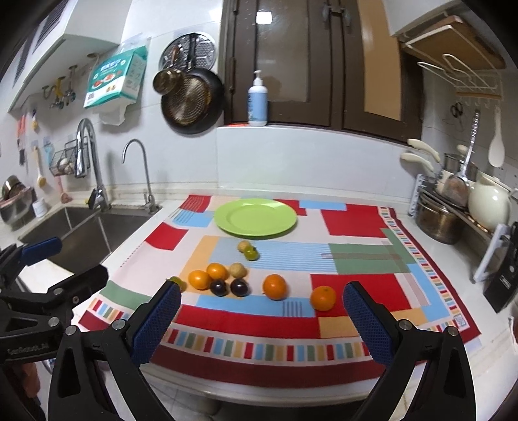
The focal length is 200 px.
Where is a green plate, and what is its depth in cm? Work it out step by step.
Position in the image: (243, 217)
Opposite edges: (214, 217), (296, 217)
Size in the image = 296 - 214 = 82 px
Physical size ≈ 21.7 cm
Distance = focal length × physical size / size in the image = 200 × 21.7 / 82 = 52.9 cm
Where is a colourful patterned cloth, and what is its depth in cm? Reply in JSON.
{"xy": [254, 339], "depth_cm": 23.2}
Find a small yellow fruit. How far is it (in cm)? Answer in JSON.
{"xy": [236, 269], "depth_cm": 33.5}
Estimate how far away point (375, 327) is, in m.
0.069
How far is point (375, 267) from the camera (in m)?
0.363
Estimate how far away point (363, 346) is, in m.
0.211
